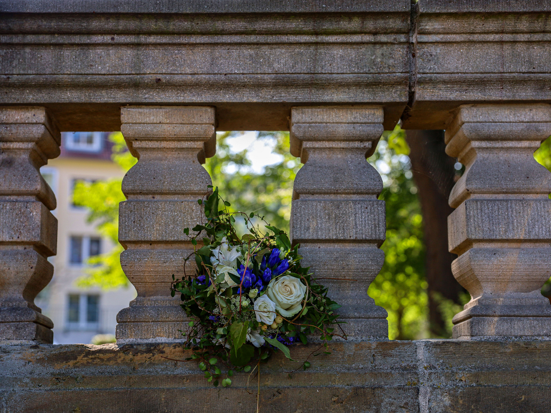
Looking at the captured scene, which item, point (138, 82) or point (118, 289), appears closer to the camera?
point (138, 82)

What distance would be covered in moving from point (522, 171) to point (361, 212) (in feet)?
2.78

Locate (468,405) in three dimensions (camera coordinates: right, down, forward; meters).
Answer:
(0.87, 0.90, 2.56)

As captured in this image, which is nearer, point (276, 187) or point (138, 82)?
point (138, 82)

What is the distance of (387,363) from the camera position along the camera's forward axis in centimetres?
264

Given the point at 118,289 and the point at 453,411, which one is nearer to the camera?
the point at 453,411

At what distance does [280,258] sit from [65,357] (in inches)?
43.2

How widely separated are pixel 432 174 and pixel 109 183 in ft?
26.4

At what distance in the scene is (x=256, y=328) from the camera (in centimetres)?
249

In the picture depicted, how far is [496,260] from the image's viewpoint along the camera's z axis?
108 inches

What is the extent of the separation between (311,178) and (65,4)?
1508 millimetres

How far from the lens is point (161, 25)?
9.45 feet

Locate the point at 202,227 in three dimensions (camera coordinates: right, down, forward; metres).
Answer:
(-0.34, 0.10, 2.66)

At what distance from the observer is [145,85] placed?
114 inches

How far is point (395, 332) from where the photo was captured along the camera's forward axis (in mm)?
13444

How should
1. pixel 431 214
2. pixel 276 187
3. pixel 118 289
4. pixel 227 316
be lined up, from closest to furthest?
pixel 227 316 → pixel 431 214 → pixel 276 187 → pixel 118 289

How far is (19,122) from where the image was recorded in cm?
291

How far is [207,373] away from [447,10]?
6.89 ft

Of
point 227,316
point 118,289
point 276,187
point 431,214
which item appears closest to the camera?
point 227,316

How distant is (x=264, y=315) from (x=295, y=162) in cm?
637

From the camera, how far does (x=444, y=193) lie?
18.5 feet

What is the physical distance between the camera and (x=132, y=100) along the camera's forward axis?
289 centimetres

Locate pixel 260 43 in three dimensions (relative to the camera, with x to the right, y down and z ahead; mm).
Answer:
(-79, -831, 2902)
